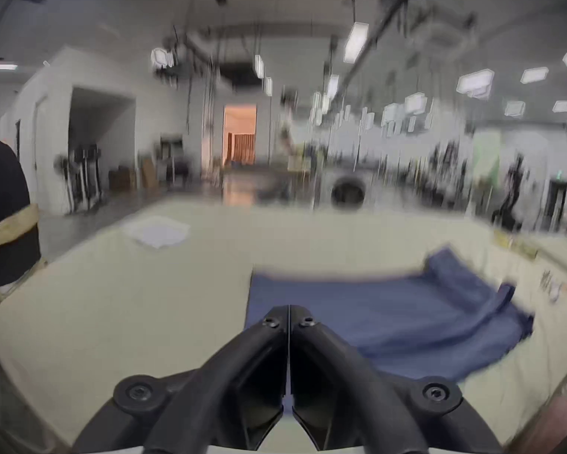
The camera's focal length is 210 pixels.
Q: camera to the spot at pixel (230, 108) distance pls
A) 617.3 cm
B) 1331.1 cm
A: A) 617.3 cm
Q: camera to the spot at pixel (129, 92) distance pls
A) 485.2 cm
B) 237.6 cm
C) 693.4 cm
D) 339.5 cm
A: D) 339.5 cm
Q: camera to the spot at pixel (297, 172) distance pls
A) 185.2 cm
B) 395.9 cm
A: A) 185.2 cm
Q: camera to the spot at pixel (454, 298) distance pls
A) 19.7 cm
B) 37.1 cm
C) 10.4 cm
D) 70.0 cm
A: B) 37.1 cm
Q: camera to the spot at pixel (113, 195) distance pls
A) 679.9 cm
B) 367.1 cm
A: B) 367.1 cm
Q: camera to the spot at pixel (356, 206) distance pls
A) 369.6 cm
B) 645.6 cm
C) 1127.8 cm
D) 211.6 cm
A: D) 211.6 cm
